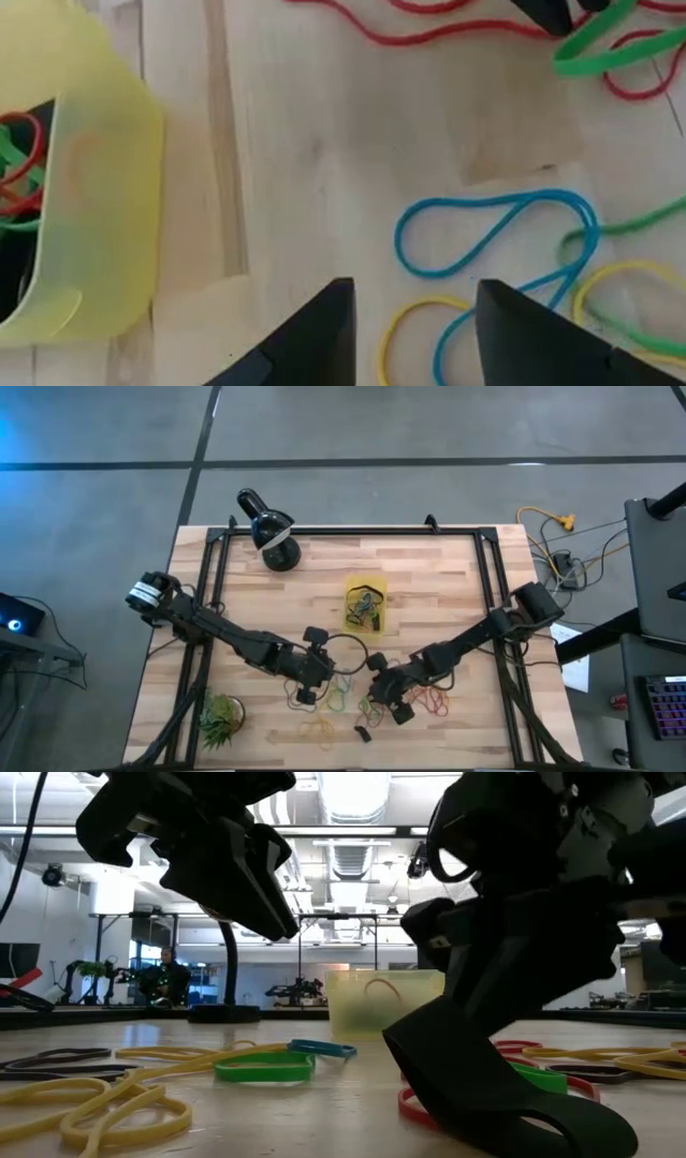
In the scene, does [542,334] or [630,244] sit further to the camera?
[630,244]

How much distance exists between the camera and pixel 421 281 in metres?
0.19

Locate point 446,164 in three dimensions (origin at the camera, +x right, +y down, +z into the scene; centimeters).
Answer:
(3.9, -1.0, 20.1)

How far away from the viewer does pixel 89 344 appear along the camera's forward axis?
22.0cm

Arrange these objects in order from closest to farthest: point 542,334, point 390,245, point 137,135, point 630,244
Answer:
point 542,334 → point 630,244 → point 390,245 → point 137,135

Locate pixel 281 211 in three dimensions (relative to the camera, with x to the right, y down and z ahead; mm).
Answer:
(-24, 7, 215)

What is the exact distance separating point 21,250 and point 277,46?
13.5 cm

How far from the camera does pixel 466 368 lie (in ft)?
0.57

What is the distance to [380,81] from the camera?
222 mm

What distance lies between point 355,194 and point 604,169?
9.0 centimetres

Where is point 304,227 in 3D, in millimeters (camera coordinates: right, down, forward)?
(-15, 14, 210)

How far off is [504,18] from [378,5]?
5.5 cm

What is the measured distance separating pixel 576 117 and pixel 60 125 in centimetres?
17.6

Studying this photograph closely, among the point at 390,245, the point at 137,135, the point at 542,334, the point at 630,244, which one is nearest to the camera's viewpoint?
the point at 542,334

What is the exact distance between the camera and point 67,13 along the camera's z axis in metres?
0.20

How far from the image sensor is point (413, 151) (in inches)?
8.16

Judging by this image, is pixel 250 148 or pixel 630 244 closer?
pixel 630 244

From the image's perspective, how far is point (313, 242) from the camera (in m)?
0.21

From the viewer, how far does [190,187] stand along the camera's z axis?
0.23 metres

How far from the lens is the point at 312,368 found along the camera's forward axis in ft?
0.22

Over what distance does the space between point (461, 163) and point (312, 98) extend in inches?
2.75
